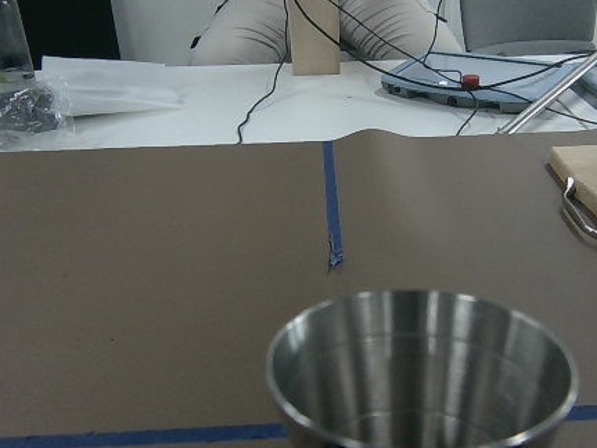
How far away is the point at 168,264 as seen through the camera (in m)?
0.492

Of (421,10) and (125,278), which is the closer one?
(125,278)

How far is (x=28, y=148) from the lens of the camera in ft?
2.984

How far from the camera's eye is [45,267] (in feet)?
1.638

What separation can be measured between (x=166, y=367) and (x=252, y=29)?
45.96 inches

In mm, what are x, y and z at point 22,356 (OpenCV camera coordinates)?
(-168, 81, 411)

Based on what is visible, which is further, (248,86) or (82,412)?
(248,86)

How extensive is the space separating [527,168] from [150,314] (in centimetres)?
37.6

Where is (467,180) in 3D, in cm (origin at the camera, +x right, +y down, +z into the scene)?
(15.7, -4.1, 58.8)

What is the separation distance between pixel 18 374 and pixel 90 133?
0.698m

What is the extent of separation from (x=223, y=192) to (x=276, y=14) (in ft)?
3.213

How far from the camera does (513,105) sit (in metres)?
1.005

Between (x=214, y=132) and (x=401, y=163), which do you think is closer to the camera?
(x=401, y=163)

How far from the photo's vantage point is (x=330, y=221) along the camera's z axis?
21.05 inches

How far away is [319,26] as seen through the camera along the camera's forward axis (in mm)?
1213

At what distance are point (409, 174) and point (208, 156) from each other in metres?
0.207

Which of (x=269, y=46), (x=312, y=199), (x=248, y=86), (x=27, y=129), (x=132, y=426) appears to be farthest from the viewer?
(x=269, y=46)

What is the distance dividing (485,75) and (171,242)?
2.565 ft

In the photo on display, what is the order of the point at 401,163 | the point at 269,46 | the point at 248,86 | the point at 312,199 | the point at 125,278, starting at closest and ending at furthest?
the point at 125,278, the point at 312,199, the point at 401,163, the point at 248,86, the point at 269,46

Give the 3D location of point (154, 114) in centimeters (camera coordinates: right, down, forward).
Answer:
(-24.1, -18.5, 110.4)

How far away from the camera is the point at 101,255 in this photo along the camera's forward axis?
51.0 centimetres

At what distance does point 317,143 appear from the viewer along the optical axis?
26.84 inches

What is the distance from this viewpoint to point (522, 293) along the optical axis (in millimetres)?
431
